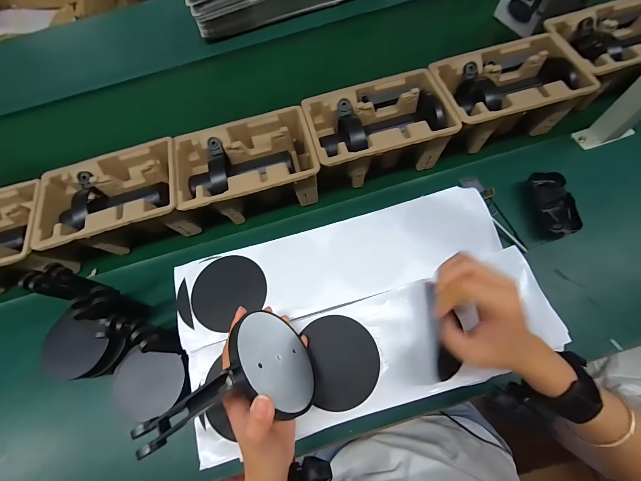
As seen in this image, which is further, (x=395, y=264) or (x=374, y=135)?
(x=374, y=135)

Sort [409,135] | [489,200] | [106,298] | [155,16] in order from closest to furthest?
[106,298]
[409,135]
[489,200]
[155,16]

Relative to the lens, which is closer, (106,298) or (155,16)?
(106,298)

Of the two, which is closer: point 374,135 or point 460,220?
point 460,220

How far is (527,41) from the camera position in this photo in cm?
49.8

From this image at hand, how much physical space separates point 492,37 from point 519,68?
0.374 metres

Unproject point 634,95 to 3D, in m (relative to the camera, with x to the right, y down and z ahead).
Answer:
(0.476, -0.220, 0.441)

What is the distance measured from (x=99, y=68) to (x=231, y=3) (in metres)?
0.658

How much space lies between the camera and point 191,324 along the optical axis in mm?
355

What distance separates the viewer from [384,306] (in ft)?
1.085

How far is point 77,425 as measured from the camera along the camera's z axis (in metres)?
0.417

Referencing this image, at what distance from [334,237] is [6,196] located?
1.834ft

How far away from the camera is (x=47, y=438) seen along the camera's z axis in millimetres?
419

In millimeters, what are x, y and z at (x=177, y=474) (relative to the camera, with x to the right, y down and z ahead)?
(-194, 317, 394)

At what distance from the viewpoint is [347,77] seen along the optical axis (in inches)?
41.07

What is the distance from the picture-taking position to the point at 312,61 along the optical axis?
1005mm

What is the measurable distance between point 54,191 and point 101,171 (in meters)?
0.081

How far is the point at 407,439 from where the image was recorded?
1.471 ft

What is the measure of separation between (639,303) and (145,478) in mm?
726

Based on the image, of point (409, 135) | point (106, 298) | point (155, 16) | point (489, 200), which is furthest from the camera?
point (155, 16)

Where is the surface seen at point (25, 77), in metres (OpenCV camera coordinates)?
(-0.962, -0.532, 0.950)

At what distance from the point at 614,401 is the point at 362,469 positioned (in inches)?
12.77

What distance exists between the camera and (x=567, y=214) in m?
0.450
